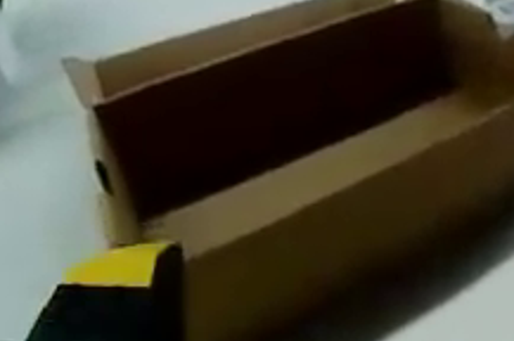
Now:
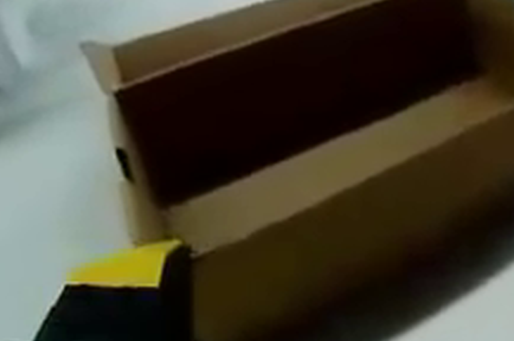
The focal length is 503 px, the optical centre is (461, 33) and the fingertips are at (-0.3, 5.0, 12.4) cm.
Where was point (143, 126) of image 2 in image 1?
[122, 141]
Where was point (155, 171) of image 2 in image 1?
[133, 184]
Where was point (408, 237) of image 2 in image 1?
[379, 250]
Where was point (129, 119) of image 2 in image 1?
[108, 133]
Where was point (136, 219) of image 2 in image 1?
[115, 231]
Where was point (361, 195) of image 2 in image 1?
[331, 208]
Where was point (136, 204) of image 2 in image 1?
[115, 216]
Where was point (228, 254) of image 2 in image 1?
[206, 262]
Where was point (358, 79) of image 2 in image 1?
[333, 94]
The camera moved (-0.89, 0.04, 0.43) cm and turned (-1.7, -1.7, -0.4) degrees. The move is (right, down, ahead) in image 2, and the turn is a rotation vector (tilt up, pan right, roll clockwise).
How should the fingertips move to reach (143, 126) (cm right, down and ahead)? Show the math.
Match in image 1: (122, 141)
Lens distortion: too large to triangulate
Depth by eye: about 27.6 cm
Right of the camera: about -20.7 cm
Down from the camera: about 6.1 cm
Offset = (right, down, depth) - fingertips = (-20.7, 6.1, 27.6) - (-0.3, 5.0, 12.4) = (-20.4, 1.1, 15.2) cm
Would the fingertips close on that exact spot? no
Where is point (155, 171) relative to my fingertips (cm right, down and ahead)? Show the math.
Match in image 1: (133, 184)
Lens distortion: too large to triangulate
Depth by eye: about 28.6 cm
Right of the camera: about -20.8 cm
Down from the camera: about 9.4 cm
Offset = (right, down, depth) - fingertips = (-20.8, 9.4, 28.6) - (-0.3, 5.0, 12.4) = (-20.5, 4.4, 16.2) cm
Would the fingertips close on that exact spot? no
